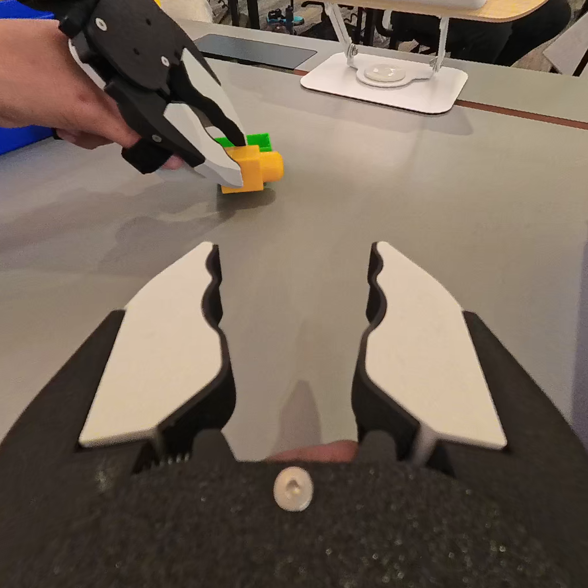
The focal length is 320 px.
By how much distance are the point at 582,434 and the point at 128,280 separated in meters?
0.32

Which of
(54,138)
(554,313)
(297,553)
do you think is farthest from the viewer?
(54,138)

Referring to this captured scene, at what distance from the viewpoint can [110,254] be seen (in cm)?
27.5

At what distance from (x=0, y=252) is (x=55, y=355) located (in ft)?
0.45

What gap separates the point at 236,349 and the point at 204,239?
0.373 feet

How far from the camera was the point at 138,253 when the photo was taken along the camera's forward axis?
0.904ft

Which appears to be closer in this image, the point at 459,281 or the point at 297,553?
the point at 297,553

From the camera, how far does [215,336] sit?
3.25 inches

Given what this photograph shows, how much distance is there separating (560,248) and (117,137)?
35.3 centimetres

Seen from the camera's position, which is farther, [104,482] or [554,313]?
[554,313]

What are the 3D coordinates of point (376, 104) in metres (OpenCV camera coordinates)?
(0.115, -0.268, 0.424)

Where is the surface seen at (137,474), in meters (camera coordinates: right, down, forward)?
(-0.025, 0.028, 0.053)

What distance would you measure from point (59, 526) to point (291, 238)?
24.6 centimetres

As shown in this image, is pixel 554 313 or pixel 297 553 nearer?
pixel 297 553

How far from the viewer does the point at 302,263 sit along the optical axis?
0.866ft

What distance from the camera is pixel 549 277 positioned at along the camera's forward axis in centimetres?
24.7

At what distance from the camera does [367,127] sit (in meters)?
0.39

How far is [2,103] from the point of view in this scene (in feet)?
0.60

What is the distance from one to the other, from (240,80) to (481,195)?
0.40 meters

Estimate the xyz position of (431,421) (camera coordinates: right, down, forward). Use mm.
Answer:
(27, 24, 65)

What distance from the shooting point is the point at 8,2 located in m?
0.42

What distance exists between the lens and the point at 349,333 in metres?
0.23

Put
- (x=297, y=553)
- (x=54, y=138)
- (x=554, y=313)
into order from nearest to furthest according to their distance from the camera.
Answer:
(x=297, y=553) → (x=554, y=313) → (x=54, y=138)
